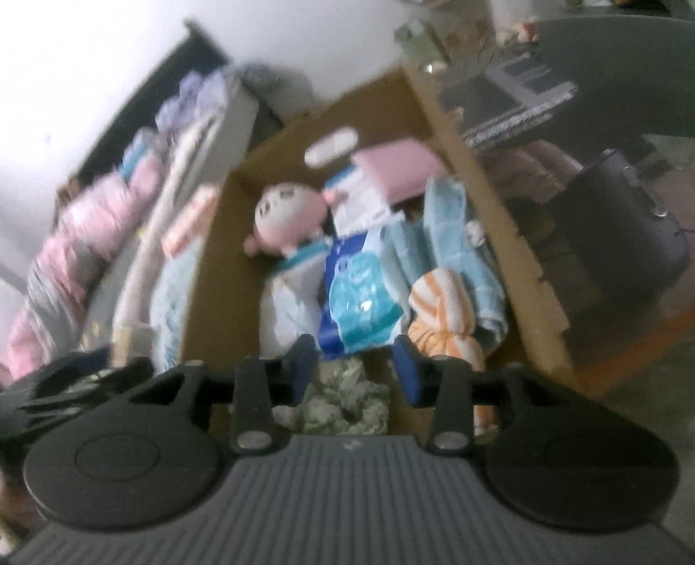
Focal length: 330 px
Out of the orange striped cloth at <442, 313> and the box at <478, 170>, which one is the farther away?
The orange striped cloth.

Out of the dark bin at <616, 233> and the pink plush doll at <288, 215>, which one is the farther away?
The pink plush doll.

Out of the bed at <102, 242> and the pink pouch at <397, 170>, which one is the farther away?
The bed.

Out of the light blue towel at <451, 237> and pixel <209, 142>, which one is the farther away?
Pixel <209, 142>.

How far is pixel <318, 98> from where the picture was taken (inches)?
72.9 in.

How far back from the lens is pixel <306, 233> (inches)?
15.7 in.

